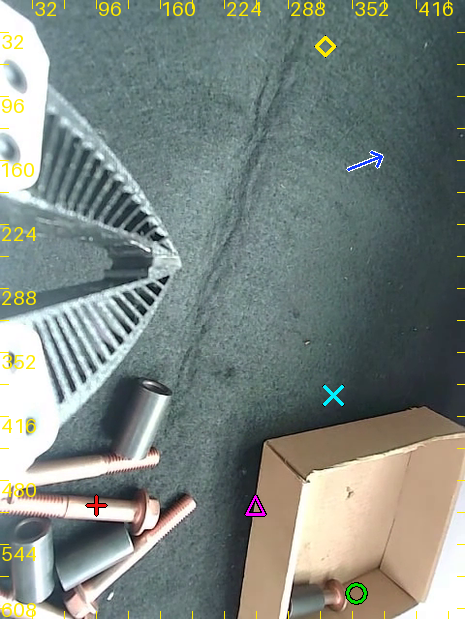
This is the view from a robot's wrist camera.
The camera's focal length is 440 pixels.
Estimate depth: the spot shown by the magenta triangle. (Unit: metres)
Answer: 0.269 metres
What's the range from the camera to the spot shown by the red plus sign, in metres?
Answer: 0.211 metres
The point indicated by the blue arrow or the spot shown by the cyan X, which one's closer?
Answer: The point indicated by the blue arrow
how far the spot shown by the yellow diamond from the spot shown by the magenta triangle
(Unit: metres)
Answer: 0.252 metres
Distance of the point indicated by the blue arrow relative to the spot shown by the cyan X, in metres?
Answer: 0.146 metres
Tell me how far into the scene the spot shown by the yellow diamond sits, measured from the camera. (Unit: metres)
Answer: 0.204 metres
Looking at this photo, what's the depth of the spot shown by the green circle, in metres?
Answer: 0.332 metres
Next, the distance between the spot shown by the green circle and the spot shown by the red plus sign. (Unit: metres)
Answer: 0.233 metres
